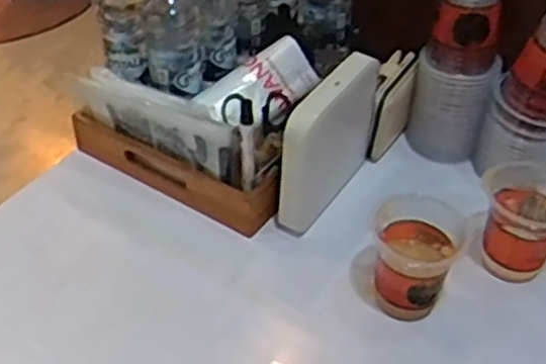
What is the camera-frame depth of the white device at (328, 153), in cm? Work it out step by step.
Opposite edges: (346, 57), (302, 234)
Real size across the view ≈ 20.0 cm
Apparent size = sqrt((346 - 302)^2 + (234 - 57)^2) = 182 px
Focal length ≈ 760 px
Depth = focal length * real size / apparent size = 760 * 20.0 / 182 = 83.5 cm
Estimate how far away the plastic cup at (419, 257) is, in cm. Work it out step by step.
Opposite edges: (417, 194), (417, 320)
Real size across the view ≈ 12.2 cm
Apparent size = 320 - 194 = 126 px
Depth = focal length * real size / apparent size = 760 * 12.2 / 126 = 73.6 cm
